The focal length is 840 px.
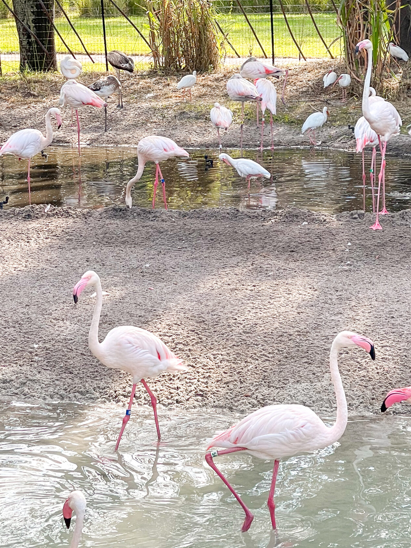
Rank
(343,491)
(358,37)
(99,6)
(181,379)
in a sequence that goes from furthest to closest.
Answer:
1. (99,6)
2. (358,37)
3. (181,379)
4. (343,491)

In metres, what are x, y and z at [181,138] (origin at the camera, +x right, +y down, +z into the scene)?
(-0.36, -2.08, 13.12)

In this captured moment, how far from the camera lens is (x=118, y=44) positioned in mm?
21401

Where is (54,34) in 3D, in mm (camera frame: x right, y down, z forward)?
(-3253, -5152, 18365)

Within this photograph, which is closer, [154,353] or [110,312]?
[154,353]

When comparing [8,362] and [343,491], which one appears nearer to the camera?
[343,491]

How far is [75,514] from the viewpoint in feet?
10.2

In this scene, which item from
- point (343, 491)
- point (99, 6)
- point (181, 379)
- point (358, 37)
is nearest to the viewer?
point (343, 491)

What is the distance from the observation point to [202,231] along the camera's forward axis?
26.8 feet

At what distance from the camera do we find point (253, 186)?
10207mm

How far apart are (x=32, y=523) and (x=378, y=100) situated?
20.3ft

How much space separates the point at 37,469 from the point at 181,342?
5.22ft

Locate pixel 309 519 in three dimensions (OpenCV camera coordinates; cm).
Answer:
(51, 121, 413)

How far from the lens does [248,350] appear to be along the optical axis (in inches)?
226

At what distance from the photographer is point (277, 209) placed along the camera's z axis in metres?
8.94

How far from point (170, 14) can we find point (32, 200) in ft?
23.7

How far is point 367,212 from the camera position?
28.2 ft

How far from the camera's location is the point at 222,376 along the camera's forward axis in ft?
18.0

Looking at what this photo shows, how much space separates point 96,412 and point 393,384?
6.11 feet

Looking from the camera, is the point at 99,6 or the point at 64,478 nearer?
the point at 64,478

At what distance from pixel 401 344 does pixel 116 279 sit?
8.04 ft

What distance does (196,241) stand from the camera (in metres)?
7.93

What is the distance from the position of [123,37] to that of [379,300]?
58.0 ft
